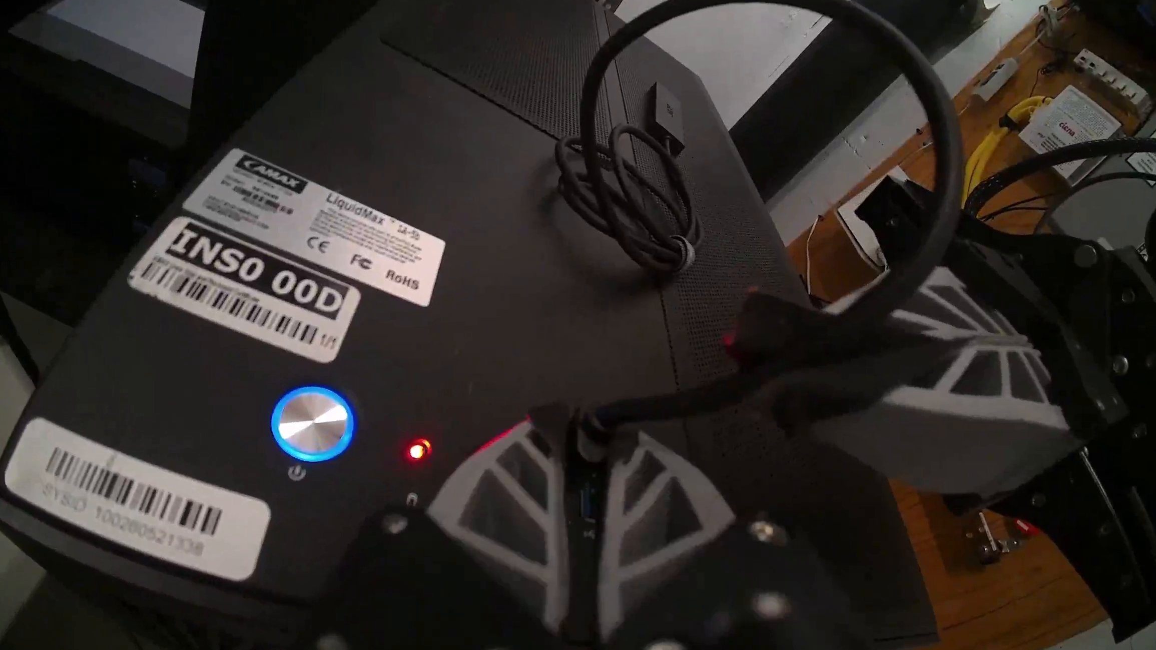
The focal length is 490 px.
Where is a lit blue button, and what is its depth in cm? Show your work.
Location: (313, 423)
Opposite edges: (274, 411), (352, 437)
Apparent size = √((352 - 274)² + (437 - 411)²) = 82 px
Real size ≈ 1.8 cm
Distance = focal length · real size / apparent size = 490 · 1.8 / 82 = 10.8 cm
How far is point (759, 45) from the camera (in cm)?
160.1
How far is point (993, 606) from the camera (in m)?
0.713
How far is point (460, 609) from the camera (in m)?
0.063
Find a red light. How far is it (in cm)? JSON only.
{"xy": [419, 452], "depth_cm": 11.3}
